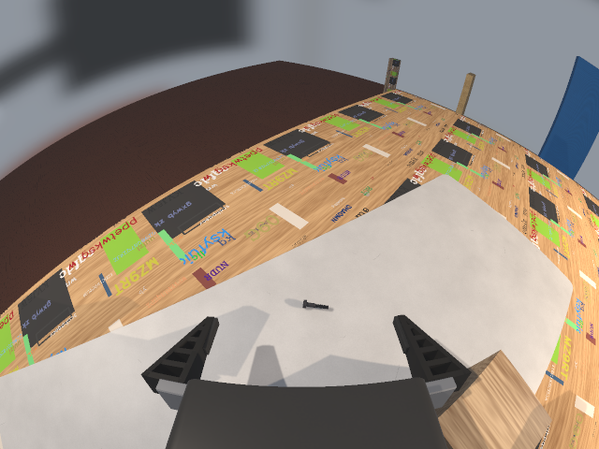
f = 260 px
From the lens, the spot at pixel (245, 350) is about one hundred forty-five millimetres away.
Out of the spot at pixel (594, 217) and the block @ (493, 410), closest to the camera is the block @ (493, 410).
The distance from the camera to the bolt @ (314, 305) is one hundred sixty-five millimetres.
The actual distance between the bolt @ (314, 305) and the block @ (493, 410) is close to one hundred twenty-six millimetres.
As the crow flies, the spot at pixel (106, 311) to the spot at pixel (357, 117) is four hundred nineteen millimetres.
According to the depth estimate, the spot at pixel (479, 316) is one hundred sixty millimetres from the camera.
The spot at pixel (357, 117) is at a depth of three hundred ninety-eight millimetres.
